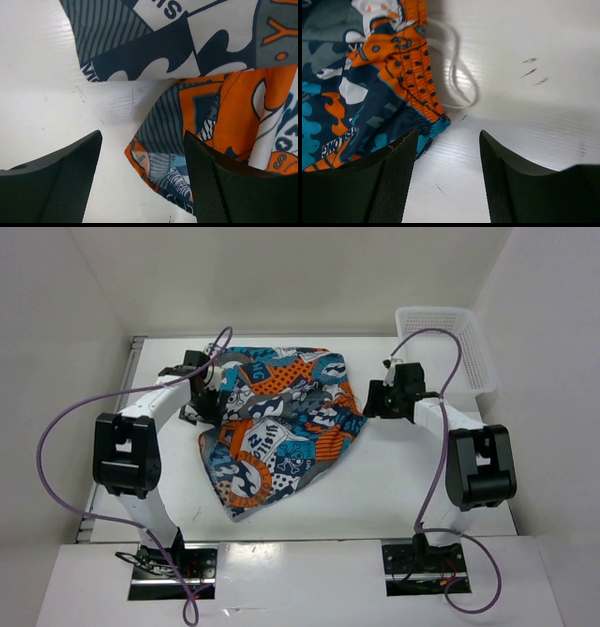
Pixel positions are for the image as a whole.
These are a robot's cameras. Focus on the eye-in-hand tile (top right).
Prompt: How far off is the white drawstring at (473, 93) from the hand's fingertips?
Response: 0.068 m

